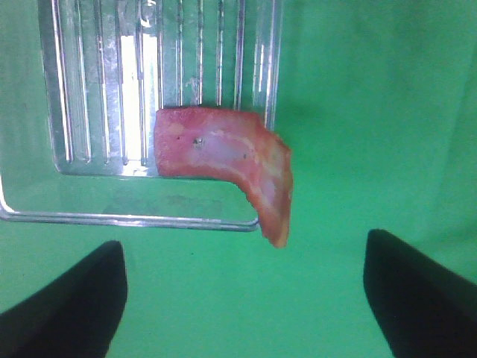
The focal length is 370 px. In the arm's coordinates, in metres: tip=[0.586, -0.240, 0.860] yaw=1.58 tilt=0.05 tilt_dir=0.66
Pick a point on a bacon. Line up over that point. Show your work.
Bacon: at (224, 145)
Where the gripper would land: (230, 151)
Offset right in the image ~ -0.003 m
Offset up in the image ~ 0.002 m
Image right, in the arm's axes = (cos(yaw), sin(yaw)) = (cos(1.58), sin(1.58)) = (-0.009, 1.000)
Image up, in the arm's axes = (-sin(yaw), cos(yaw)) = (-1.000, -0.009)
Move = offset right * image right + offset up * image up = -0.003 * (-0.009, 1.000) + 0.002 * (-1.000, -0.009) = (-0.002, -0.003) m
Target = tip + move = (0.586, -0.240) + (-0.002, -0.003) = (0.584, -0.243) m
Length of the move = sqrt((-0.002)**2 + (-0.003)**2) = 0.004 m
Lined up to begin with (within 0.02 m)? 0.004 < 0.02, so yes
